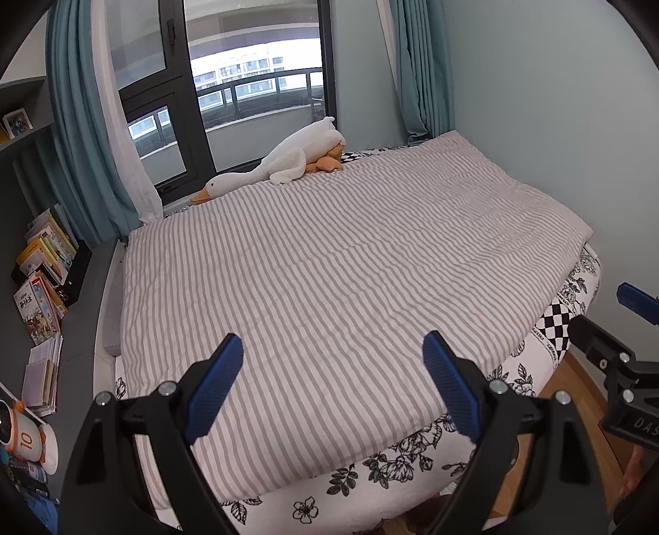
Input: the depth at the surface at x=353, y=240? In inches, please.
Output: 33
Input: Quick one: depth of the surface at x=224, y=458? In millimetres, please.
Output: 356
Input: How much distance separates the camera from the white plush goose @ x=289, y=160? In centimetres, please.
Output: 108
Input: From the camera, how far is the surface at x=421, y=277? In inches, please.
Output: 28
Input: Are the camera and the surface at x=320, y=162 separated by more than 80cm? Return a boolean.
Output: true
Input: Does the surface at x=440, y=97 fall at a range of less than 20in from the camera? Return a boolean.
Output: false
